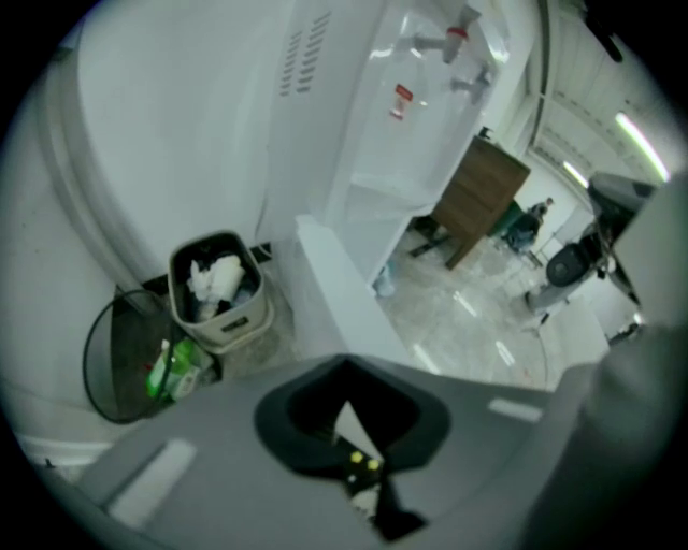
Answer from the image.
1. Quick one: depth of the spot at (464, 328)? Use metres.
About 0.692 metres.
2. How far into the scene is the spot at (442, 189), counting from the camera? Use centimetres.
About 30.2 centimetres.
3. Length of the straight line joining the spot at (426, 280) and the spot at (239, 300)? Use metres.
About 0.853 metres.
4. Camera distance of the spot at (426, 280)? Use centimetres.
About 83.7 centimetres.
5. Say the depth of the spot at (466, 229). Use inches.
About 32.2 inches.
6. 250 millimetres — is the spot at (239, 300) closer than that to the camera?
No.
